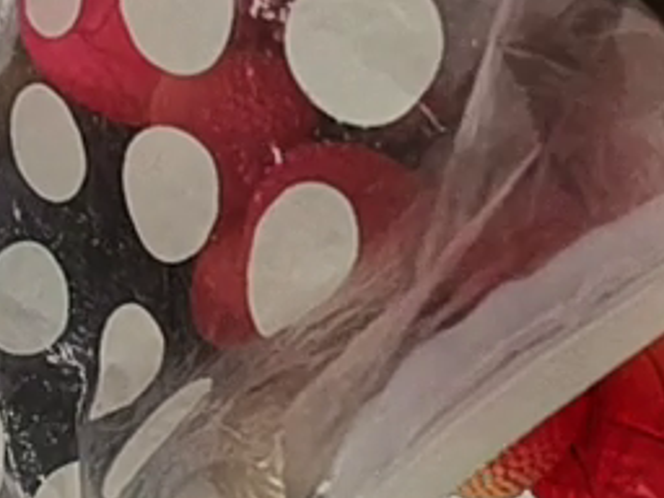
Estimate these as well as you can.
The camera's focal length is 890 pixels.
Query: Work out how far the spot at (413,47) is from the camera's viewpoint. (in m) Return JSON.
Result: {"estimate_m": 0.151}
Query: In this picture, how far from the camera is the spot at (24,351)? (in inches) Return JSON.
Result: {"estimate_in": 8.1}
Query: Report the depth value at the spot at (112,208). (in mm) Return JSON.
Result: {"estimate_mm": 187}
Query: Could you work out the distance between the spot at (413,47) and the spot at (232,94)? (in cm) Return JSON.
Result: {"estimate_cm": 3.6}
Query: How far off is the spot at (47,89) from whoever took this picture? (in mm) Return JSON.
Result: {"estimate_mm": 193}
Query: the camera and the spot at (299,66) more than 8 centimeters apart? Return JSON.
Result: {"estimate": true}
